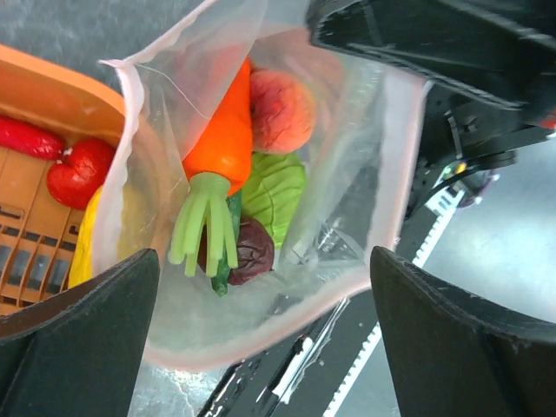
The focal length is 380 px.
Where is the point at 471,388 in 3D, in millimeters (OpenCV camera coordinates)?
(39, 36, 76)

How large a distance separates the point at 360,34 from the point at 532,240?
0.530 metres

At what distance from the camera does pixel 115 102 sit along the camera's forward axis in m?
0.218

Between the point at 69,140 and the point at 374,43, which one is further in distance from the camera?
the point at 69,140

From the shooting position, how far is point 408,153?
6.39 inches

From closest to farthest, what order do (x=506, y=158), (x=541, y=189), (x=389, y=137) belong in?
(x=389, y=137) < (x=506, y=158) < (x=541, y=189)

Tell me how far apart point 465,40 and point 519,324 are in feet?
0.311

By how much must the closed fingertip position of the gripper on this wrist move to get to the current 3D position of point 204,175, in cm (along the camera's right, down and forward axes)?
(-3.3, -3.7, 4.8)

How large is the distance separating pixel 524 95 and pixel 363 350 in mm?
365

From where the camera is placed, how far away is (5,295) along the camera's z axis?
318 mm

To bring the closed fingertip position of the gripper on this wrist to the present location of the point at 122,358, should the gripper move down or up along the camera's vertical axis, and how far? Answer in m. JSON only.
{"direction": "down", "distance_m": 0.025}

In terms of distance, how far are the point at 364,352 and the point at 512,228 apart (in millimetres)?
272

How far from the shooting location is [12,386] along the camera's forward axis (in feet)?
0.205

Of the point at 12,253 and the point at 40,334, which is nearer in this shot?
the point at 40,334

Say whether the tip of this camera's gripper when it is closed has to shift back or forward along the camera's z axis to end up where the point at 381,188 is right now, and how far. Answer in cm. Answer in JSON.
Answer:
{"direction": "forward", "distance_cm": 2.2}

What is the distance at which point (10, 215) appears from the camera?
0.325 meters

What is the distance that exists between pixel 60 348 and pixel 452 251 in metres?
0.488

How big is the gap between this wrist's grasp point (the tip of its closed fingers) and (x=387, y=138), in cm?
7.4

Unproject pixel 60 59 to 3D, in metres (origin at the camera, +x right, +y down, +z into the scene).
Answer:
(-0.214, -0.146, 0.360)

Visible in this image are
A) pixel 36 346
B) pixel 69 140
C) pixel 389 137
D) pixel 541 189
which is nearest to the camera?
pixel 36 346

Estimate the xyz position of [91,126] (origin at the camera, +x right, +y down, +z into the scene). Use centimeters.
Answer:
(-14.6, -6.4, 29.0)

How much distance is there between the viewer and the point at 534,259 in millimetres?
524

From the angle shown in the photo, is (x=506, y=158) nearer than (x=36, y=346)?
No

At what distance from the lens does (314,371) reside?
0.416 meters

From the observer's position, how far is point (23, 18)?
353 millimetres

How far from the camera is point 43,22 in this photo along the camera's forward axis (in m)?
0.358

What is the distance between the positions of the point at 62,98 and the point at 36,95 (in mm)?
27
